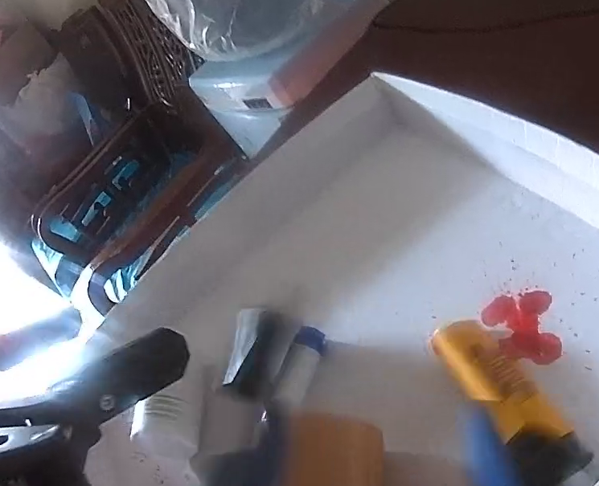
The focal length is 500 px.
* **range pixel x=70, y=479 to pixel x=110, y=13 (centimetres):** 141.2
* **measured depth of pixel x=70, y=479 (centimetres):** 10.3
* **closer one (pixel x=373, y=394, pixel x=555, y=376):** pixel x=555, y=376
